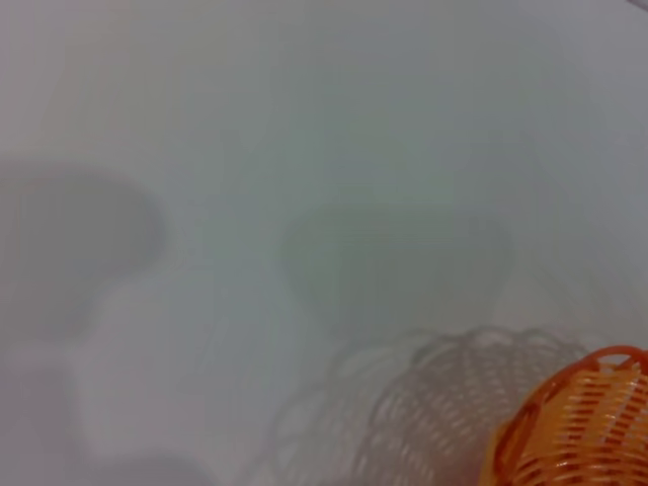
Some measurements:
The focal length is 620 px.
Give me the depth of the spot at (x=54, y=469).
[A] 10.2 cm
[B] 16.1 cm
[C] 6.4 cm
B
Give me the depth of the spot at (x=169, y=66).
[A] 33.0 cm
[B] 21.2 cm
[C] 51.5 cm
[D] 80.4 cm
B
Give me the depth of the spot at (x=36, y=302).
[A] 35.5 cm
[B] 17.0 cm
B
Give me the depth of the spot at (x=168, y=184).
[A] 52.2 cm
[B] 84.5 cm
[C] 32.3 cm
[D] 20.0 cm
D
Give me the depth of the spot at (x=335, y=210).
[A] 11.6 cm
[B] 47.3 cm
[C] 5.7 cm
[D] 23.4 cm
D
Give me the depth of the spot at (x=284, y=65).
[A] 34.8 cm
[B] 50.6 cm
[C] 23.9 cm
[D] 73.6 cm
C
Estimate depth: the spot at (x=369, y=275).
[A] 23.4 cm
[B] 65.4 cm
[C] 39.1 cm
A
